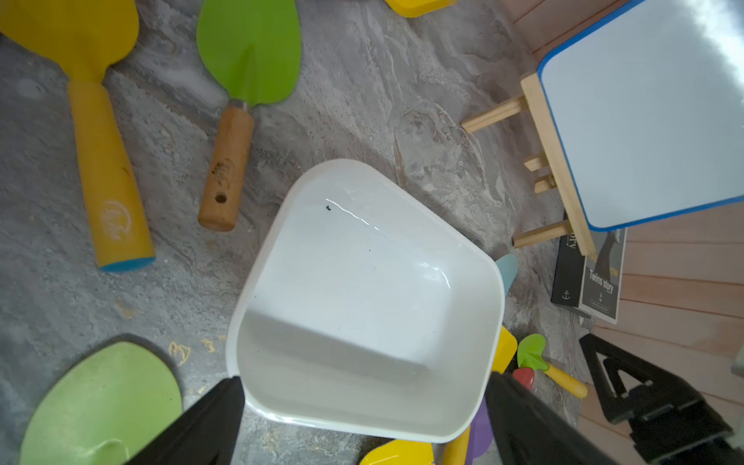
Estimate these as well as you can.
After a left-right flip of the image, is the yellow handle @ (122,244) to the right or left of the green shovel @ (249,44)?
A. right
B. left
A
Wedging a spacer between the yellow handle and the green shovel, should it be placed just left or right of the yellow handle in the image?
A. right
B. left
A
